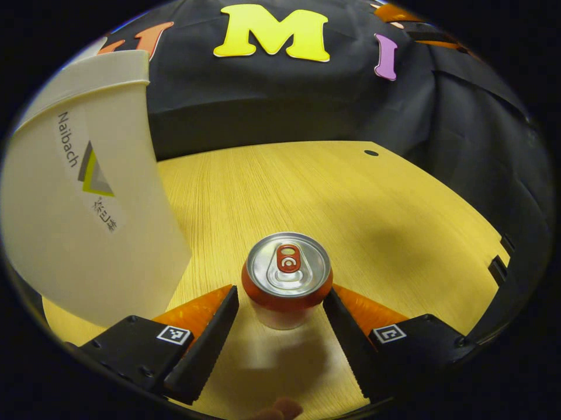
1. whats closer to the camera the pop can at x=287, y=277 or point x=246, y=347
pop can at x=287, y=277
2. From where this photo was taken, how far away is point x=421, y=311? In centimetres, please. Round it.
16
3. what depth is point x=210, y=144 at
In centimetres, please. Round it.
48
